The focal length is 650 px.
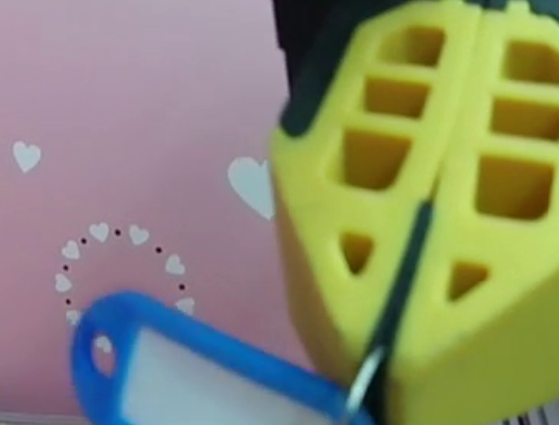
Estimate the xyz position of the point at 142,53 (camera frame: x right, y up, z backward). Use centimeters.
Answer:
(-13.7, 16.2, -63.6)

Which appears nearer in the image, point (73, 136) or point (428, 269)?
point (428, 269)

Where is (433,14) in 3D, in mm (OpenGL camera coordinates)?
(25, 32, -101)

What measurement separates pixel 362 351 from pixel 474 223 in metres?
0.021

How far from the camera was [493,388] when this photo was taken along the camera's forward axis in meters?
0.075

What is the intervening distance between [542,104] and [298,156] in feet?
0.117

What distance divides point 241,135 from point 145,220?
0.471 feet

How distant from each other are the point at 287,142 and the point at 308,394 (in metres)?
0.036

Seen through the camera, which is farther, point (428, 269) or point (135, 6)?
point (135, 6)

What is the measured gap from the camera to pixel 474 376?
7.2 cm

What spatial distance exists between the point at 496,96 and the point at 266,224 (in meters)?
0.591

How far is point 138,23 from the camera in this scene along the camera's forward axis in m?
0.627

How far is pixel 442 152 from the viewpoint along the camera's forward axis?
0.084 m

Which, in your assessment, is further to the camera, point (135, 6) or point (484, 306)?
point (135, 6)

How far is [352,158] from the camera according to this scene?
0.300 feet

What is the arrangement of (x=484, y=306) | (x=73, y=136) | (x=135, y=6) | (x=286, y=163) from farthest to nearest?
(x=73, y=136), (x=135, y=6), (x=286, y=163), (x=484, y=306)

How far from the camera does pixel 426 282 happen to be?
7.4cm

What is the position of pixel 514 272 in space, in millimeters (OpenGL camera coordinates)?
(27, -7, -71)

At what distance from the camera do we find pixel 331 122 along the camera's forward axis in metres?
0.092

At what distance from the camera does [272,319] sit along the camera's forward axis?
0.711 metres

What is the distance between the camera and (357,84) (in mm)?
96

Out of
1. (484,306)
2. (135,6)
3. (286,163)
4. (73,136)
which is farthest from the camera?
(73,136)

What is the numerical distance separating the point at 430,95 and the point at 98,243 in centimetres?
66.4
